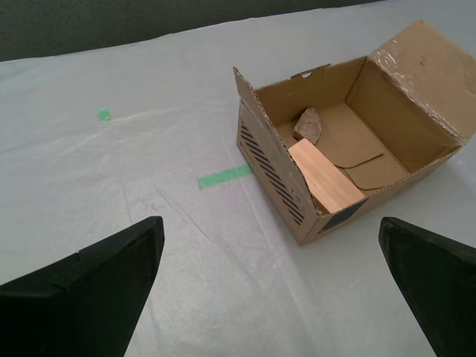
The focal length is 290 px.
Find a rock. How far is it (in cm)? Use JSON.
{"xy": [308, 126], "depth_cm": 47.0}
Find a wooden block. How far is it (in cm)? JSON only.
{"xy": [332, 190], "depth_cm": 40.0}
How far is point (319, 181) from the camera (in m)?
0.41
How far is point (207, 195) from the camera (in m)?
0.43
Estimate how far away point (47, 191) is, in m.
0.41
